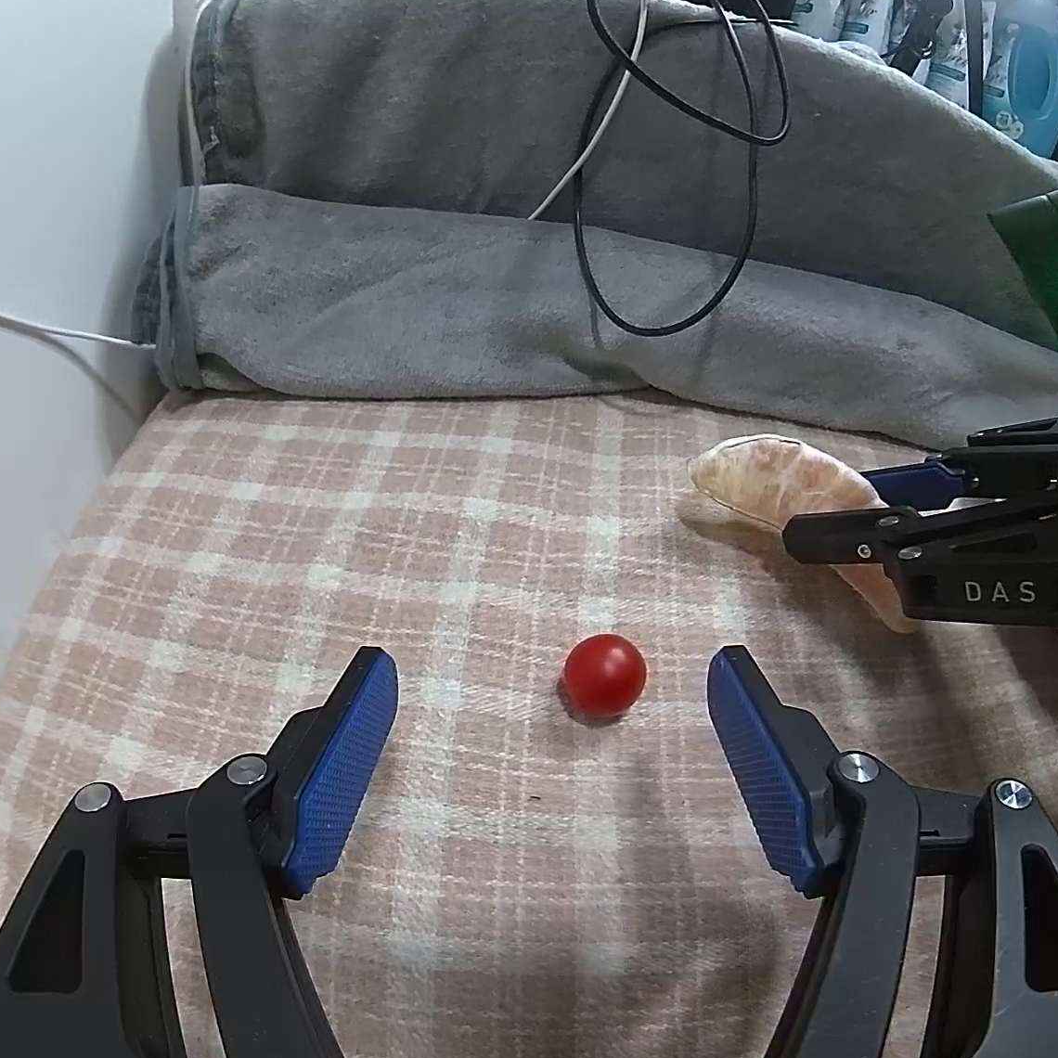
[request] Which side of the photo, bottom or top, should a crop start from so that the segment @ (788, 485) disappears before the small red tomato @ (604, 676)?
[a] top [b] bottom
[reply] a
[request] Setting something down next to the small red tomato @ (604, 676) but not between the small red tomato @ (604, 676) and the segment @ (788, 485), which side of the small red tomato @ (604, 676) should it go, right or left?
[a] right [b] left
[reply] b
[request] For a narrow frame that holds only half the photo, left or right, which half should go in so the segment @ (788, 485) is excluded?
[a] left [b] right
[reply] a
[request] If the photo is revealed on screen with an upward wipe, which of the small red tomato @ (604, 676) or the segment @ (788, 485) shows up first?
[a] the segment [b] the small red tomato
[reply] b
